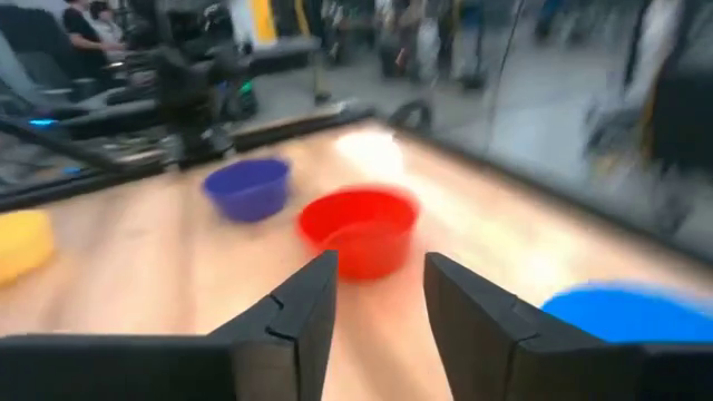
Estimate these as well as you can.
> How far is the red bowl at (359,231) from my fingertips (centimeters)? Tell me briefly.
Around 29 centimeters to the red bowl at (359,231).
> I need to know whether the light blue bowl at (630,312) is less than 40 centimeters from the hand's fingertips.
yes
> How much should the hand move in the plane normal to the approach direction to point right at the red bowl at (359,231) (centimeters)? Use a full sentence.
The gripper should go 1 centimeter to the left and 12 centimeters down.
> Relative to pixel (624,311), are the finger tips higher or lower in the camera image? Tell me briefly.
In the camera image, the finger tips appear higher than pixel (624,311).
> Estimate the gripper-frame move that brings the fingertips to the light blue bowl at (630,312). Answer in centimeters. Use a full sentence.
It's 17 centimeters to the right, 9 centimeters down and 10 centimeters forward.
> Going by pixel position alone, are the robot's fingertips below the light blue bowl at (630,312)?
No.
